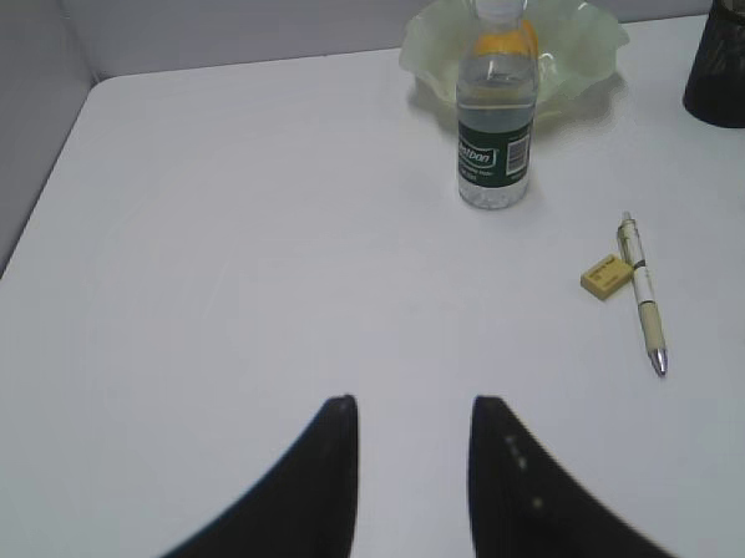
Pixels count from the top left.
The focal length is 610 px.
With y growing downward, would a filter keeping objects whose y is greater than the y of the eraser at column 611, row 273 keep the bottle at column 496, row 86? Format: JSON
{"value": "no"}
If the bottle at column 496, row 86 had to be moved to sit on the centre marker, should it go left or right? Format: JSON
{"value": "left"}
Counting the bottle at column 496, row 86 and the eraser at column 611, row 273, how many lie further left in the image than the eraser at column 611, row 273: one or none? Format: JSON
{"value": "one"}
